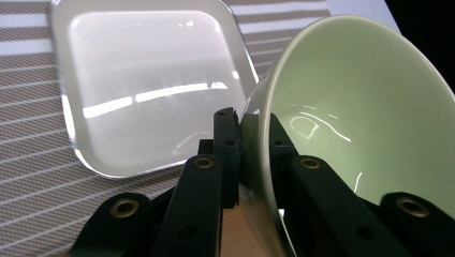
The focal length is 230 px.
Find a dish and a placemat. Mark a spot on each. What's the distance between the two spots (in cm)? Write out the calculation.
Dish: pixel (156, 67), depth: about 19.8 cm
Placemat: pixel (54, 193), depth: about 15.1 cm
Gap across the image: about 10.8 cm
Depth gap = 19.8 - 15.1 = 4.7 cm
Total distance = sqrt(gap across the image^2 + depth gap^2) = sqrt(10.8^2 + 4.7^2) = 11.8 cm
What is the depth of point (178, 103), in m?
0.197
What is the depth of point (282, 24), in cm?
26.4
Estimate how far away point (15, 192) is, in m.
0.144
